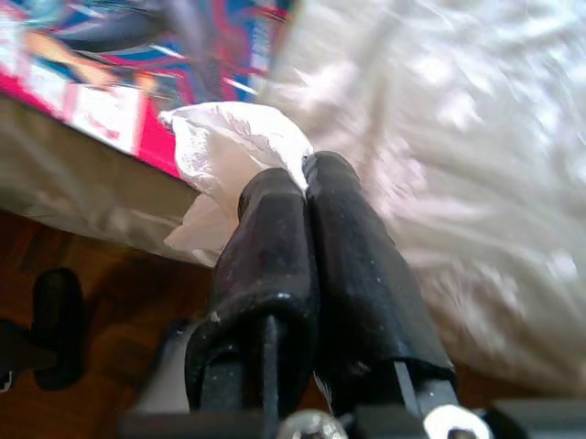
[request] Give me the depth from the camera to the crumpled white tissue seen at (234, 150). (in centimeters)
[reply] 10.4 cm.
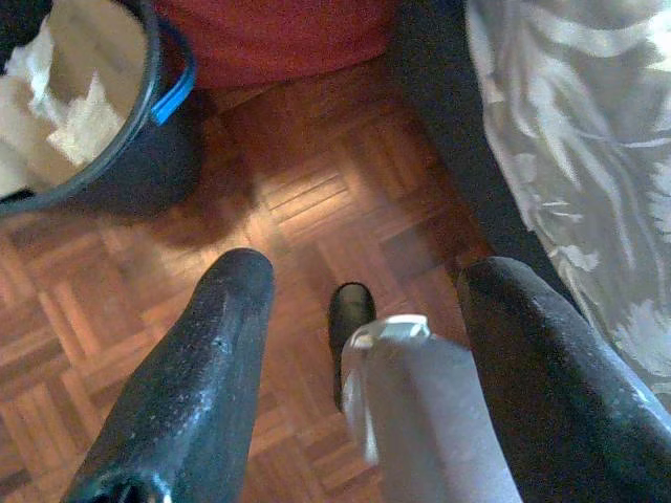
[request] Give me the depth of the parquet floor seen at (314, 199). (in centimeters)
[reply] 64.6 cm.
